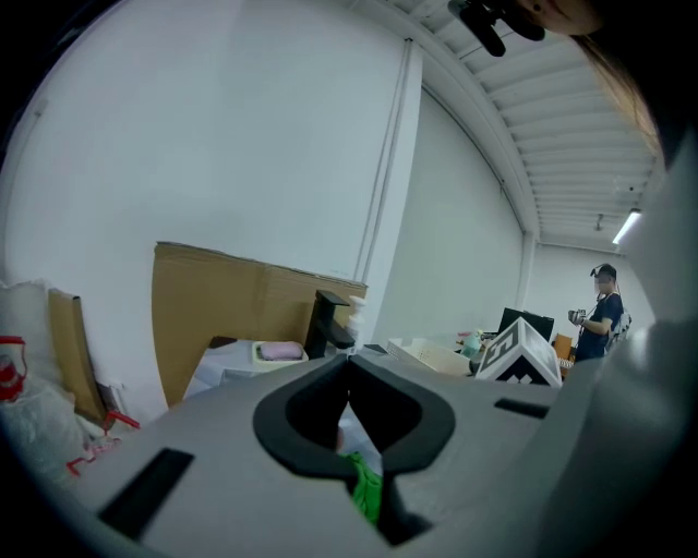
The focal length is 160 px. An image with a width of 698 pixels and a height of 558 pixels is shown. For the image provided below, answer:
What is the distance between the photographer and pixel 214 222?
340 mm

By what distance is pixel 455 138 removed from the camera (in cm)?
101.1

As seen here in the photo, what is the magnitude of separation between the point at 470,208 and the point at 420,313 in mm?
1034

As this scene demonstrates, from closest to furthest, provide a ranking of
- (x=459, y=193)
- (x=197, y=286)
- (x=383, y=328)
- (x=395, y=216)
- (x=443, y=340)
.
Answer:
(x=197, y=286), (x=395, y=216), (x=383, y=328), (x=459, y=193), (x=443, y=340)

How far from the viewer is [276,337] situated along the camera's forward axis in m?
0.420

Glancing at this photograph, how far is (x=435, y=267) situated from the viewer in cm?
102.9

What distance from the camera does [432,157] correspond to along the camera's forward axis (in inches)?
35.23

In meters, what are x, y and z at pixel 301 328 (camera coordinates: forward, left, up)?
(0.449, 0.133, -0.151)

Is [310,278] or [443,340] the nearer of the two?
[310,278]

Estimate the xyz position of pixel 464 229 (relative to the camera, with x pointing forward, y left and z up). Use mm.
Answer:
(1150, -947, 384)

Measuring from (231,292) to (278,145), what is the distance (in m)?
0.429

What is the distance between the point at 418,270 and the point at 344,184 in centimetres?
68.9

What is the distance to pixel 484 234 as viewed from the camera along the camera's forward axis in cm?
136.7

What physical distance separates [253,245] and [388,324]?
78.2 centimetres

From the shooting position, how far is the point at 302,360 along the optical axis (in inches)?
13.32

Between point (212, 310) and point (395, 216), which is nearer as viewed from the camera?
point (212, 310)

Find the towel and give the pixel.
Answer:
(365, 494)

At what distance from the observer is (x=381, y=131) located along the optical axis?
1.685 ft
